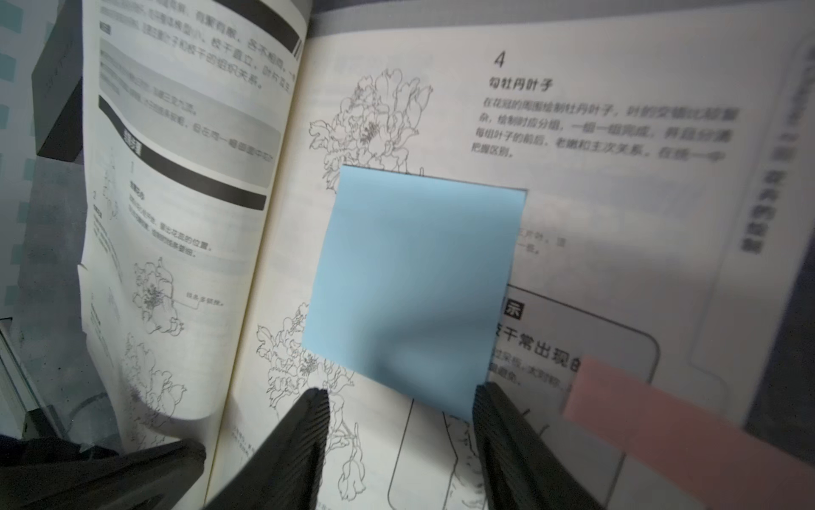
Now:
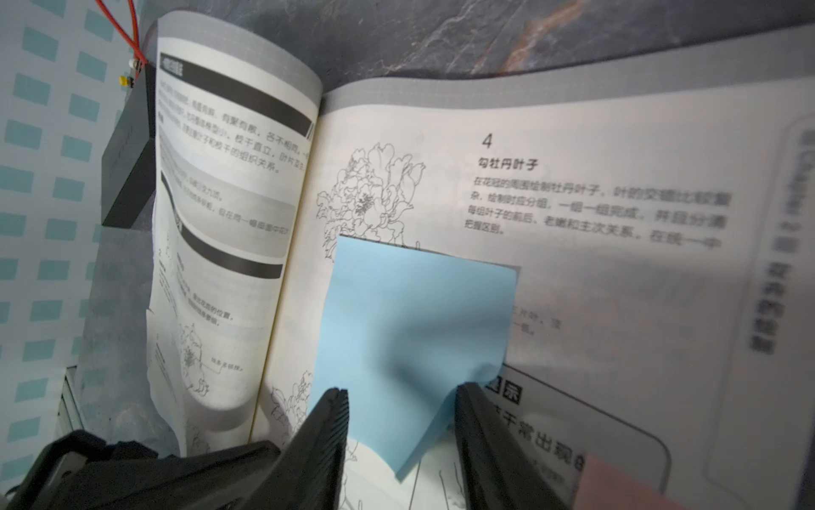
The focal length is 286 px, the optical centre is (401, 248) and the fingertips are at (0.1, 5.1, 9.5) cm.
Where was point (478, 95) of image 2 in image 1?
[491, 10]
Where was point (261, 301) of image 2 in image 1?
[244, 233]
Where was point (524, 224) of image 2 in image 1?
[534, 146]
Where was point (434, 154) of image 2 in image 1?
[443, 75]
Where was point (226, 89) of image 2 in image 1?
out of view
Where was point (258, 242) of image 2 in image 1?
[239, 165]
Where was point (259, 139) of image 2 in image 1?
[239, 46]
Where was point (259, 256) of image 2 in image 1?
[241, 182]
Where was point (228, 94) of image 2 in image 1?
out of view
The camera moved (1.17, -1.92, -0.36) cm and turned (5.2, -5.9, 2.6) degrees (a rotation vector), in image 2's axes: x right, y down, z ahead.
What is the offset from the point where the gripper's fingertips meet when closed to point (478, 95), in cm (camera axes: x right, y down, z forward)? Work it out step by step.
Same point in image 1: (491, 10)
Lens distortion: small
Without the rotation = (491, 10) rotated by (-5.2, 5.9, -2.6) degrees = (507, 39)
Parallax in y = 39 - 95 = -56 px
Pixels from centre = 39 - 248 = -209 px
Depth = (focal length · move down - pixels from centre · move ahead) / parallax = (286 · (-1.92) - (-209) · (-0.36)) / (-56) = (-549.12 - 75.24) / (-56) = -624.36 / (-56) = 11.1 cm
Right of the camera ≈ 3.0 cm
Down from the camera ≈ -5.5 cm
Offset = (right, down, depth) - fingertips = (3.0, -5.5, 11.1) - (0.1, 5.1, 9.5) = (2.9, -10.6, 1.6) cm
Between the fingers? no
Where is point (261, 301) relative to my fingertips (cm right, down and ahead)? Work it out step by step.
Same point in image 1: (244, 233)
Lens distortion: small, but non-square pixels can throw off triangulation
Depth ≈ 14.6 cm
Right of the camera = (x - centre x) · depth / focal length = (261 - 401) · 14.6 / 286 = -7.1 cm
Down from the camera = (y - centre y) · depth / focal length = (301 - 248) · 14.6 / 286 = 2.7 cm
Offset = (right, down, depth) - fingertips = (-7.1, 2.7, 14.6) - (0.1, 5.1, 9.5) = (-7.2, -2.4, 5.1) cm
Between the fingers? no
